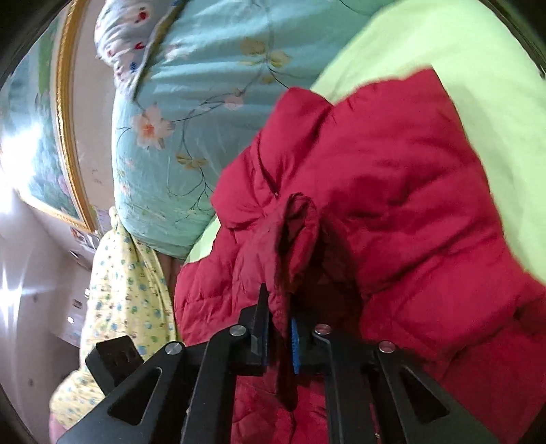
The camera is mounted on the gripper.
Question: Of the spot at (281, 359) and the spot at (248, 217), which sits deeper in the scene?
Options: the spot at (281, 359) | the spot at (248, 217)
Answer: the spot at (248, 217)

Question: Of the spot at (436, 327) and the spot at (276, 123), which sits deeper in the scene?
Options: the spot at (276, 123) | the spot at (436, 327)
Answer: the spot at (276, 123)

Question: Of the spot at (185, 117) and the spot at (421, 138), which sits deeper in the scene?
Options: the spot at (185, 117) | the spot at (421, 138)
Answer: the spot at (185, 117)

Question: please estimate depth for the spot at (291, 232)
Options: 10.6 cm | 16.5 cm
Answer: 10.6 cm

Question: Please compute the straight-line distance between the spot at (291, 232) and the spot at (185, 117).
Options: 34.4 cm | 133.5 cm | 67.8 cm | 17.5 cm
Answer: 34.4 cm

Question: What is the direct line distance between the spot at (248, 217) and the spot at (436, 327)?
Options: 27.1 cm | 13.3 cm
Answer: 27.1 cm

